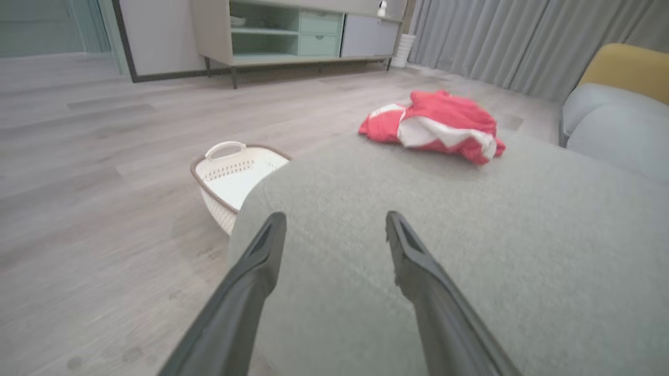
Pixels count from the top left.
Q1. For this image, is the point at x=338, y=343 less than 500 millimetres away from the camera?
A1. Yep.

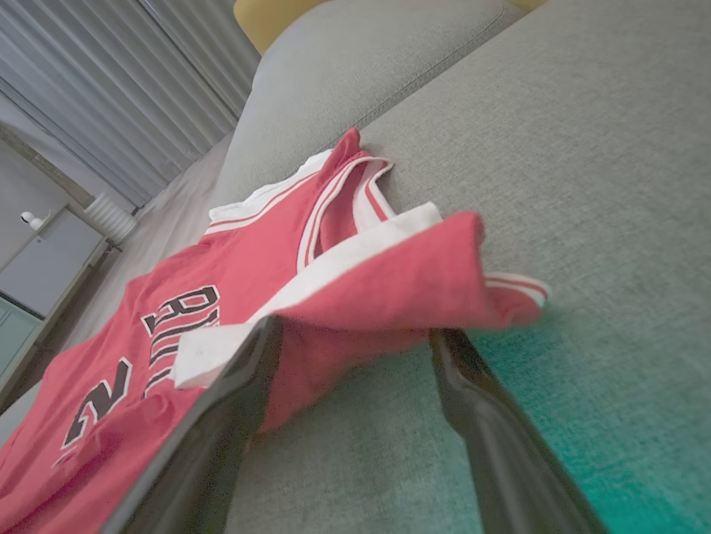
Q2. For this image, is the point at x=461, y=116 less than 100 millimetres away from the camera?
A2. Nope.

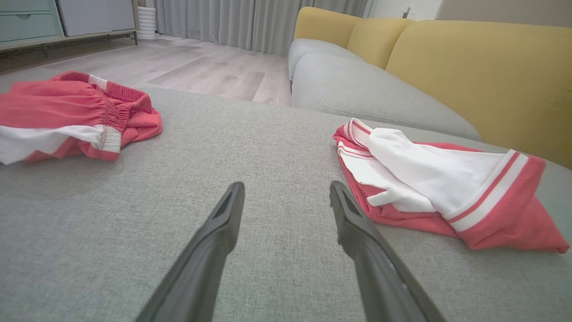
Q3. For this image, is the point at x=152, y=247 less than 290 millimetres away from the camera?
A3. Yep.

